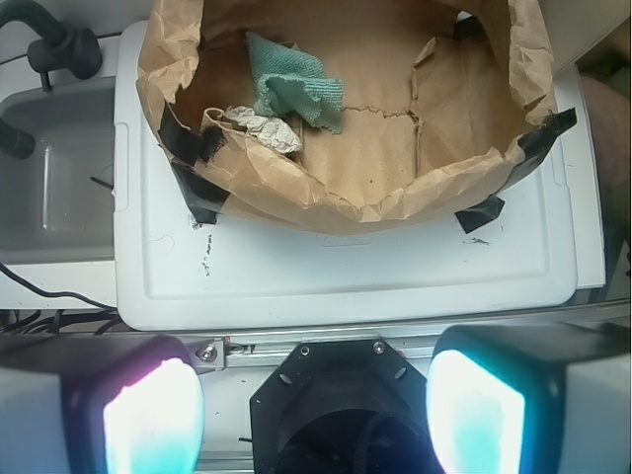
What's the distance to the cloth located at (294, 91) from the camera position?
Looks like 9.6 in.
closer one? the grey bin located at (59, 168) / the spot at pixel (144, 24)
The spot at pixel (144, 24) is closest.
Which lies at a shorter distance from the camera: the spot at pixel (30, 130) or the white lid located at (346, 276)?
The white lid located at (346, 276) is nearer the lens.
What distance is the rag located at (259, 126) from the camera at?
Roughly 9.8 in from the viewpoint.
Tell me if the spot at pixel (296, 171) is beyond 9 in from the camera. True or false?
false
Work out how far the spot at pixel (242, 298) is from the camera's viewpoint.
The depth is 11.1 in.
